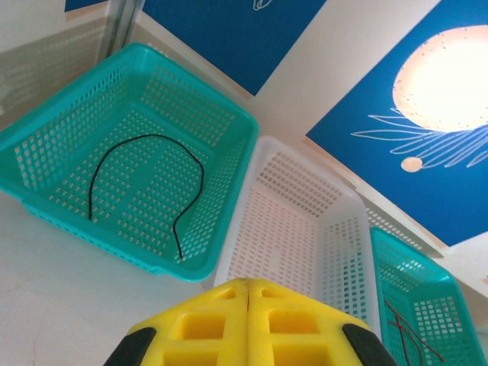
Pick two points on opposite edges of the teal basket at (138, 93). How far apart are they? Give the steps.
True span ≈ 26.4 cm
Edges: (40, 105), (235, 203)
Span in the image = √((235 − 40)² + (203 − 105)²) = 218 px
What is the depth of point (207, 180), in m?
0.545
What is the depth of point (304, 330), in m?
0.071
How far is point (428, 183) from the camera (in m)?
0.577
